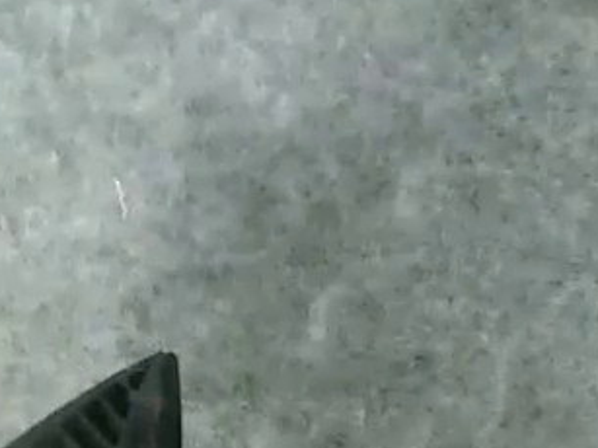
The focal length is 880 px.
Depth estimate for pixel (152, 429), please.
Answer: 4.5 in
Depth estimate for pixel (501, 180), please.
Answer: 5.9 in
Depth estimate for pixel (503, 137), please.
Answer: 5.9 in
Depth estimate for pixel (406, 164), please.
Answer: 5.8 in
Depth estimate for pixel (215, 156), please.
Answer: 5.8 in
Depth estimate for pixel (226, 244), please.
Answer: 5.8 in
